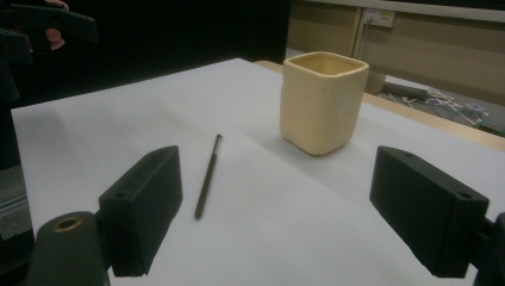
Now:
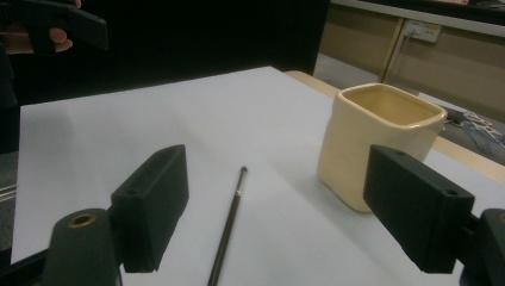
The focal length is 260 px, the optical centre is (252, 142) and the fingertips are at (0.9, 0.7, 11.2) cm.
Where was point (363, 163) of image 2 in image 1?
[311, 112]
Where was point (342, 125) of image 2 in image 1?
[292, 86]
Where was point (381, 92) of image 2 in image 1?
[323, 58]
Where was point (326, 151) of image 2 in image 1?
[284, 112]
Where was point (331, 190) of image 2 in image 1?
[293, 143]
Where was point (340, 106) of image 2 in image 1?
[287, 70]
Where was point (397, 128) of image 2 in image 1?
[328, 77]
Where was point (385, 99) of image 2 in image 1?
[327, 64]
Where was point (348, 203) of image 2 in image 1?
[307, 151]
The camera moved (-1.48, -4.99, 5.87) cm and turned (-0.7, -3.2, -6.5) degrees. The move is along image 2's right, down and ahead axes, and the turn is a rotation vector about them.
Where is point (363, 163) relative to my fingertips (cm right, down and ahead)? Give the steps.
Match in image 1: (311, 112)
Lens distortion: small
With the camera's turn undone = (311, 112) rotated by (0.7, 3.2, 6.5) degrees = (330, 116)
Shift in y = 116 - 163 = -47 px
Pixels from centre = 116 - 142 = -26 px
Depth = (focal length * move down - pixels from centre * move ahead) / shift = (260 * (-4.99) - (-26) * 5.87) / (-47) = (-1297.4 - (-152.62)) / (-47) = -1144.78 / (-47) = 24.4 cm
Right of the camera = (x - centre x) * depth / focal length = (363 - 252) * 24.4 / 260 = 10.4 cm
Down from the camera = (y - centre y) * depth / focal length = (163 - 142) * 24.4 / 260 = 2.0 cm
Offset = (right, down, depth) - fingertips = (10.4, 2.0, 24.4) - (0.9, 0.7, 11.2) = (9.5, 1.3, 13.2) cm
Between the fingers? no
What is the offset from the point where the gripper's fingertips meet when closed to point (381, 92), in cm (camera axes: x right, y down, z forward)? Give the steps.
Match in image 1: (323, 58)
Lens distortion: small
With the camera's turn undone = (323, 58) rotated by (0.7, 3.2, 6.5) degrees = (349, 63)
Shift in x = 349 - 381 = -32 px
Pixels from centre = 349 - 252 = 97 px
Depth = (focal length * move right - pixels from centre * move ahead) / shift = (260 * (-1.48) - 97 * 5.87) / (-32) = (-384.8 - 569.39) / (-32) = -954.19 / (-32) = 29.8 cm
Right of the camera ≈ 15.0 cm
Down from the camera ≈ -5.8 cm
Offset = (right, down, depth) - fingertips = (15.0, -5.8, 29.8) - (0.9, 0.7, 11.2) = (14.1, -6.5, 18.6) cm
Between the fingers? no
